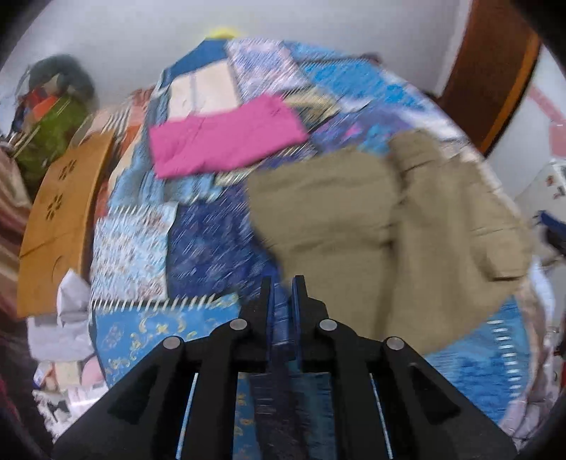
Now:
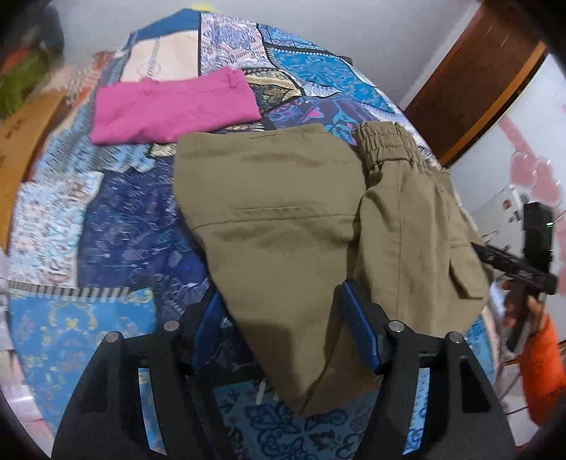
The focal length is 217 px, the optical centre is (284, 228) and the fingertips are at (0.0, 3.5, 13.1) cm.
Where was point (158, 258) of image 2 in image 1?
[240, 269]
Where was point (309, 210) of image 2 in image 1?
[355, 223]
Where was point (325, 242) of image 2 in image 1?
[369, 245]
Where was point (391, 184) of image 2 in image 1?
[420, 189]
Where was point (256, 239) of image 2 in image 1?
[319, 247]
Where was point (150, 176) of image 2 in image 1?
[221, 202]
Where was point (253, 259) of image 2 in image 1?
[317, 264]
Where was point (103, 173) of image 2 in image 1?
[176, 203]
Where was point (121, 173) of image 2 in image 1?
[193, 202]
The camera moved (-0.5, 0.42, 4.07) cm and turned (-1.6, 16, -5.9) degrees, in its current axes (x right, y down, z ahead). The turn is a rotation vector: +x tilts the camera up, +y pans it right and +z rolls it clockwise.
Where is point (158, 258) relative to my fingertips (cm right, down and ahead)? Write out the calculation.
Match in image 1: (240, 269)
Lens distortion: too large to triangulate
Depth by eye ≈ 14.6 cm
Right of the camera ≈ -9.6 cm
Down from the camera ≈ 2.3 cm
From the fingertips = (right, down, depth) - fingertips = (-9.6, 2.3, 14.6) - (0.0, 3.5, 13.1) = (-9.6, -1.2, 1.5) cm
Would the fingertips close on that exact spot? no
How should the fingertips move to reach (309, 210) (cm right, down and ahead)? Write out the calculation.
Match in image 1: (355, 223)
Lens distortion: too large to triangulate
Depth by eye ≈ 12.3 cm
Right of the camera = (x - centre x) * depth / focal length = (309 - 284) * 12.3 / 217 = 1.4 cm
Down from the camera = (y - centre y) * depth / focal length = (210 - 228) * 12.3 / 217 = -1.0 cm
From the fingertips = (right, down, depth) - fingertips = (1.4, -1.0, 12.3) - (0.0, 3.5, 13.1) = (1.4, -4.5, -0.8) cm
Would the fingertips close on that exact spot? no
